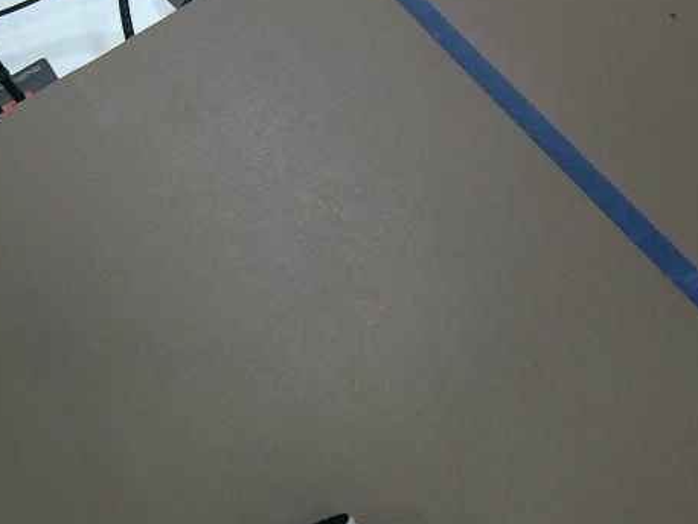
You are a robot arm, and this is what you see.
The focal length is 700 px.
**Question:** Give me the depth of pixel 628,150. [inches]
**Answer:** 10.8 in

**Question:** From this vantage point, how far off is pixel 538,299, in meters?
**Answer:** 0.252 m

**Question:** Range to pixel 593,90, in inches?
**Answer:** 11.3 in

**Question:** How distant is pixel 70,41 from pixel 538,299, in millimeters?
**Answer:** 351 mm

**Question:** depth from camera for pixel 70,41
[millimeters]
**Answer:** 448 mm

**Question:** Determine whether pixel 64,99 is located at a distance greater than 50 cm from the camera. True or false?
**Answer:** false

